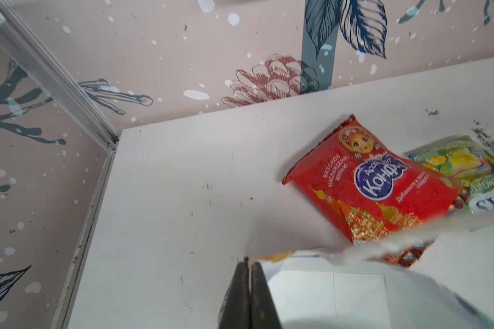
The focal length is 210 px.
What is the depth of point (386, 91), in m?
0.555
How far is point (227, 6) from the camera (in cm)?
42.8
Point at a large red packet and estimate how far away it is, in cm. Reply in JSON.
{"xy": [376, 193], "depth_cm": 35.2}
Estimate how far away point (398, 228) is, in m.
0.325
